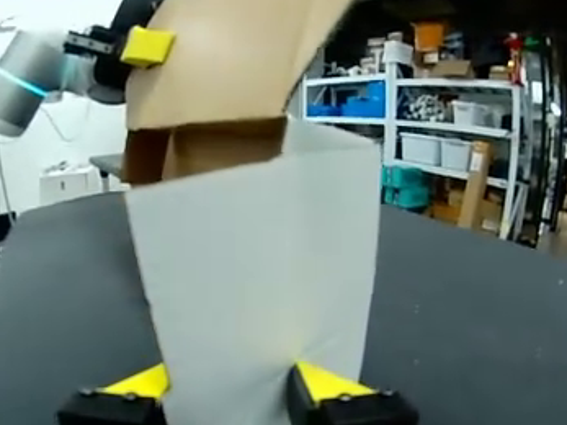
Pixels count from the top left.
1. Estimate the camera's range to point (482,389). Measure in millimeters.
174mm
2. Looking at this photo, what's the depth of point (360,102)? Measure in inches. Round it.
123in
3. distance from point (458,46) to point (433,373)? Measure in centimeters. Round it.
275cm
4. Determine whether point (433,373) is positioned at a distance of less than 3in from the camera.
nope
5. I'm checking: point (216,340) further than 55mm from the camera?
yep
